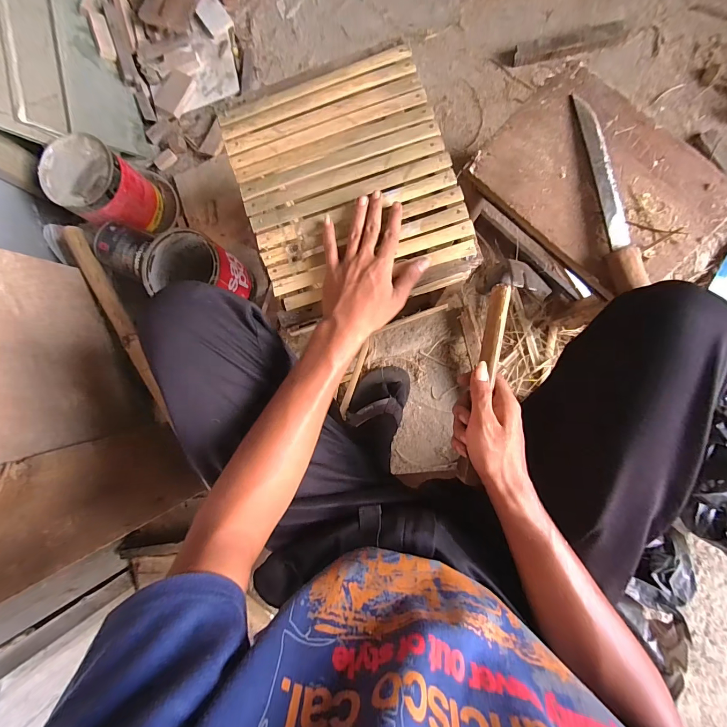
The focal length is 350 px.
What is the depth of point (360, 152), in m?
0.429
